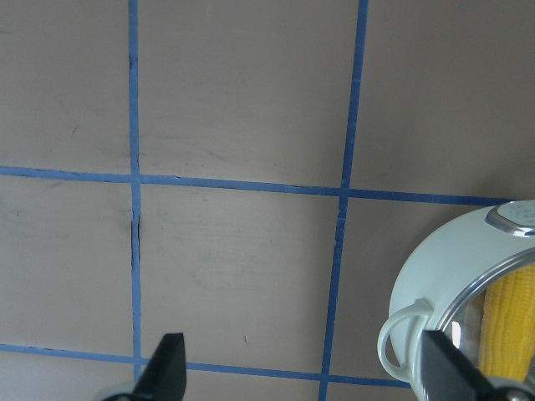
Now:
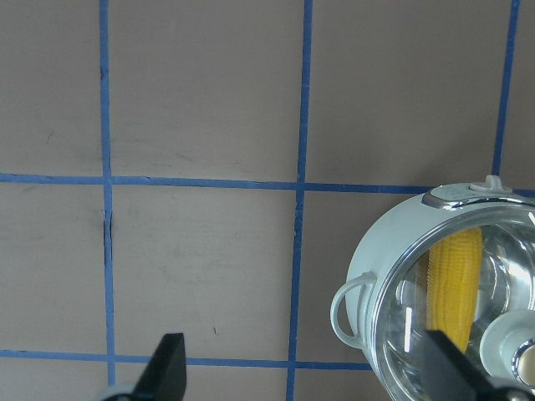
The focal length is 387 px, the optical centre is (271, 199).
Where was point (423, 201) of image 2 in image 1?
[488, 220]
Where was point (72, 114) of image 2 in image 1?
[98, 106]
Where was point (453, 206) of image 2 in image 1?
[527, 233]
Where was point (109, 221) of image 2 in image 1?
[136, 222]
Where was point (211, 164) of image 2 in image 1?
[247, 166]
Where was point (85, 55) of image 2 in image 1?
[113, 41]
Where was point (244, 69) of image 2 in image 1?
[288, 61]
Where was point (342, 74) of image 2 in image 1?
[399, 68]
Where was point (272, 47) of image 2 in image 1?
[321, 35]
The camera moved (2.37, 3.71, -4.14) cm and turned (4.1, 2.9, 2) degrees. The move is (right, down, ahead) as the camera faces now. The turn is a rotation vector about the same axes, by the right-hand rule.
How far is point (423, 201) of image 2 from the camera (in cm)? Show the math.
Match in image 1: (488, 220)
Lens distortion: small
Without the rotation = (488, 220) rotated by (-4.1, -2.9, -2) degrees = (465, 240)
Shift in x = 465 − 423 = 42 px
Pixels from centre = 465 − 271 = 194 px
Depth = (focal length × move right − pixels from centre × move ahead) / shift = (387 × 2.37 − 194 × (-4.14)) / 42 = (917.19 − (-803.16)) / 42 = 1720.35 / 42 = 41.0 cm
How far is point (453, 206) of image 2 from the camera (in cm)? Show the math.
Match in image 1: (527, 233)
Lens distortion: small
Without the rotation = (527, 233) rotated by (-4.1, -2.9, -2) degrees = (503, 251)
Shift in x = 503 − 453 = 50 px
Pixels from centre = 503 − 271 = 232 px
Depth = (focal length × move right − pixels from centre × move ahead) / shift = (387 × 2.37 − 232 × (-4.14)) / 50 = (917.19 − (-960.48)) / 50 = 1877.67 / 50 = 37.6 cm
